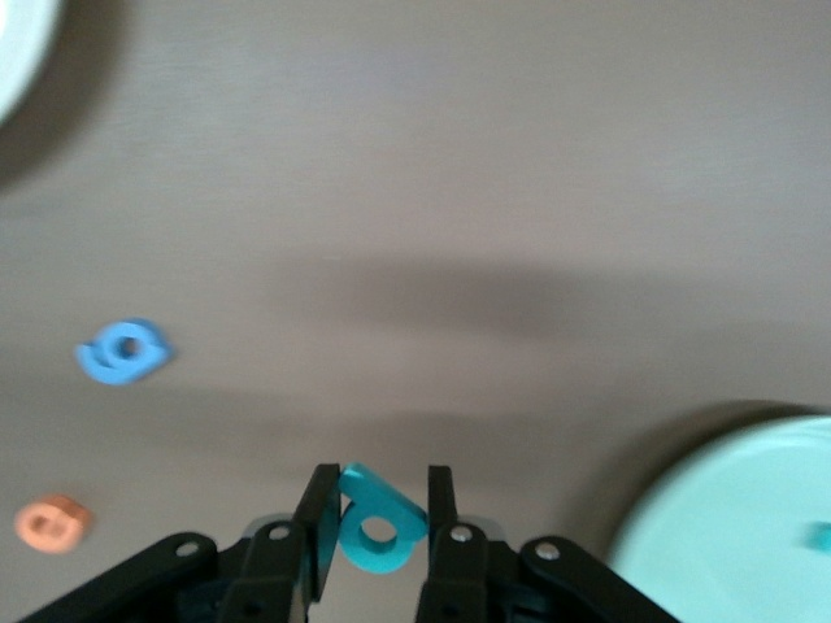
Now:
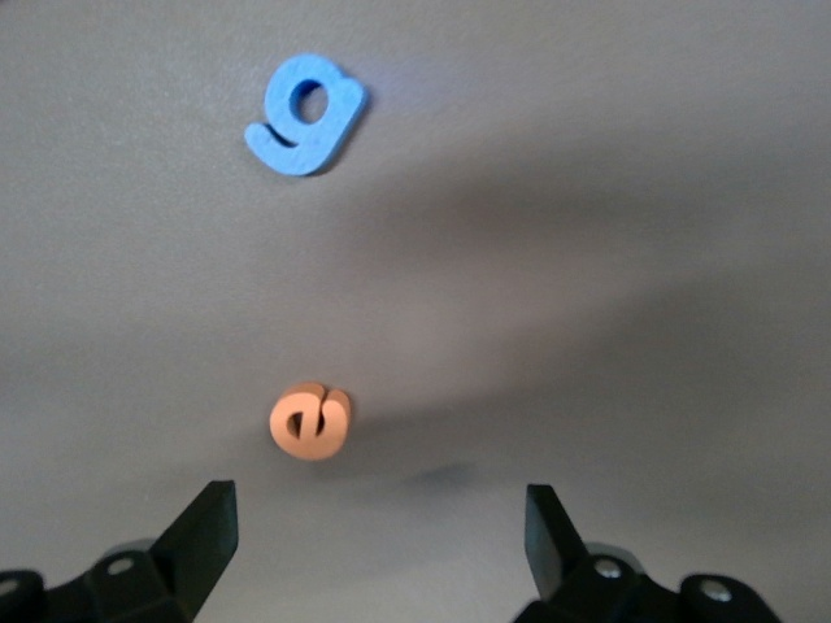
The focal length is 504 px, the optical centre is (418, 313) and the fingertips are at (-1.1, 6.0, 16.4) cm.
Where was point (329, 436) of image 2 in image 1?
[61, 541]
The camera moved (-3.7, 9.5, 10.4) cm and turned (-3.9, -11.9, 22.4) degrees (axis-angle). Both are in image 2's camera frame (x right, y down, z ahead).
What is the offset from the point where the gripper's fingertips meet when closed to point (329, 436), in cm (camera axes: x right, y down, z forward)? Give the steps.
In image 1: (61, 541)
Lens distortion: small
Without the rotation = (61, 541) rotated by (3.9, 11.9, -22.4) degrees = (295, 567)
Parallax in y = 567 - 436 = 131 px
Pixels from centre = 567 - 313 = 254 px
Depth = (focal length * move down - pixels from centre * move ahead) / parallax = (504 * 9.5 - 254 * 10.4) / 131 = (4788 - 2641.6) / 131 = 2146.4 / 131 = 16.4 cm
Right of the camera = (x - centre x) * depth / focal length = (329 - 418) * 16.4 / 504 = -2.9 cm
Down from the camera = (y - centre y) * depth / focal length = (436 - 313) * 16.4 / 504 = 4.0 cm
From the fingertips = (right, down, depth) - fingertips = (-2.9, 4.0, 16.4) - (-1.1, 6.0, 16.4) = (-1.8, -2.0, 0.0) cm
Would closing now pinch that exact spot? no
